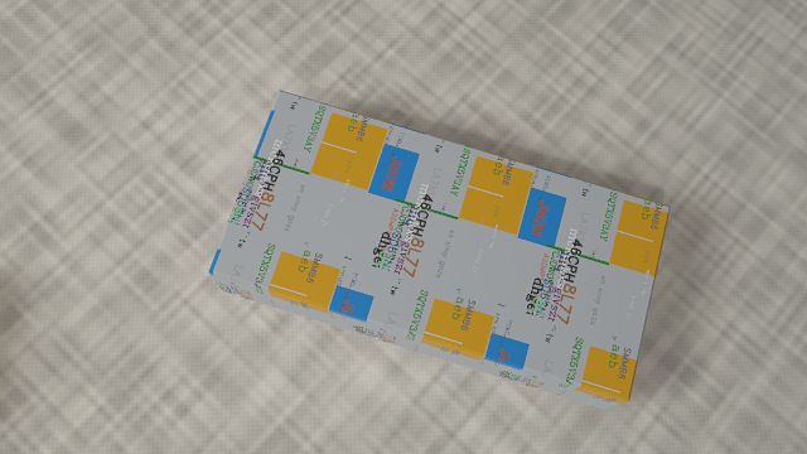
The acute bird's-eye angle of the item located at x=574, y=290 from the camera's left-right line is 17°.
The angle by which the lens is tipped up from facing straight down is 17°.
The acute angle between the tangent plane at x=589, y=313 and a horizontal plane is 0°.
